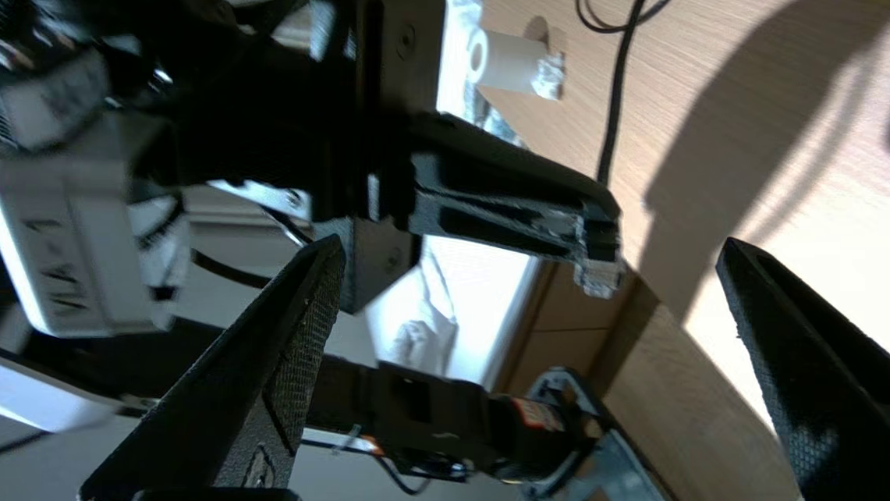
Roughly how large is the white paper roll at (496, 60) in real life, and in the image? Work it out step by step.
True span ≈ 8.8 cm
Opposite edges: (469, 55), (538, 68)
Apparent span = √((538 - 469)² + (68 - 55)²) = 70 px
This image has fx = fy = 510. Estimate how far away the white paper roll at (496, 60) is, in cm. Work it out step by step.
Depth = focal length × true span / apparent span = 510 × 8.8 / 70 = 64.1 cm
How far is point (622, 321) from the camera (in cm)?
157.1
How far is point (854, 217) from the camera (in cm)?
32.5
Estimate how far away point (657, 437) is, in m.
1.472
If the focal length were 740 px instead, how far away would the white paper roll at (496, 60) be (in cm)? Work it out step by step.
Depth = focal length × true span / apparent span = 740 × 8.8 / 70 = 93.0 cm
